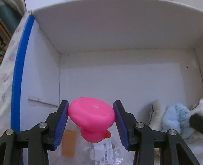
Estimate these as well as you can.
The orange tag located at x=68, y=144 appears at a camera distance of 17.7 cm.
The label located at x=105, y=153 appears at a camera distance of 16.6 cm.
In this image, the depth of the white box located at x=129, y=38 is roughly 18.7 cm.
The distance from the camera to the point at x=150, y=87 comes out to 20.2 cm.
Along the camera's viewing axis, the pink rubber duck located at x=92, y=118 is 9.1 cm out.
Between the point at x=4, y=125 and the point at x=7, y=69, the one more in the foreground is the point at x=4, y=125.
The nearer to the camera, of the point at x=109, y=12 and the point at x=30, y=129, is the point at x=30, y=129.
The distance from the camera to the point at x=100, y=112 is 9.7 cm.
